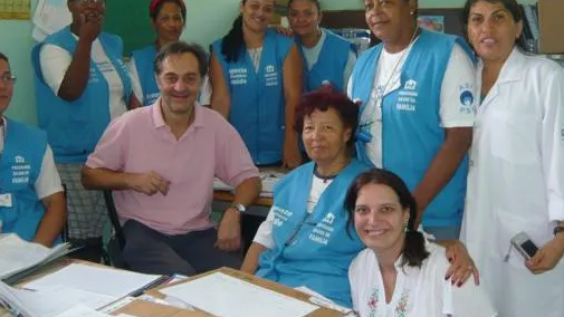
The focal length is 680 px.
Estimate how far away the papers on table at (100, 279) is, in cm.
181.6
